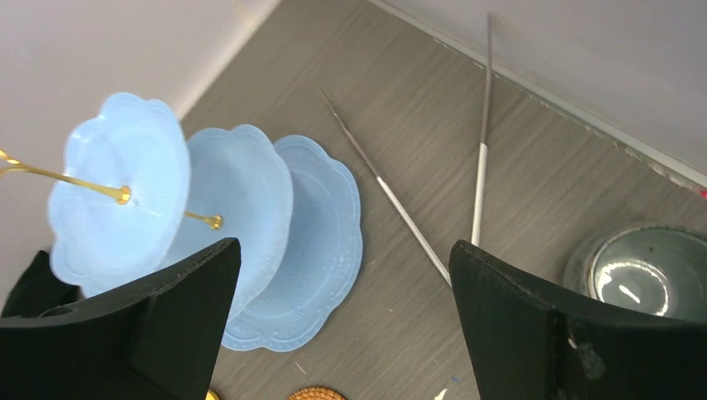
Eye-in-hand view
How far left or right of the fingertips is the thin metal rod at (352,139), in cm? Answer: 0.8 cm right
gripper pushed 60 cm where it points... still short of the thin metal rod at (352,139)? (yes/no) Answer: no
